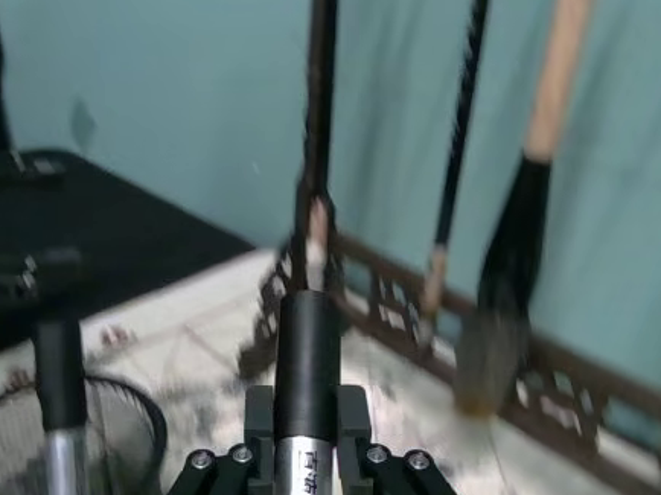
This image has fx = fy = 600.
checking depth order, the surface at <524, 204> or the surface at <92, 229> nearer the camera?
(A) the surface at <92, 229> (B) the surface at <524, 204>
(B)
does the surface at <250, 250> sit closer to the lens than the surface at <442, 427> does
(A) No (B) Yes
(A)
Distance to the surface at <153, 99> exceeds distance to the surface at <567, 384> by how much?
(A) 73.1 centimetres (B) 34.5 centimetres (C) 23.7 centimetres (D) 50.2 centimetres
(B)
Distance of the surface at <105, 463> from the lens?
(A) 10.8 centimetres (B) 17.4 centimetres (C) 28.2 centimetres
(C)
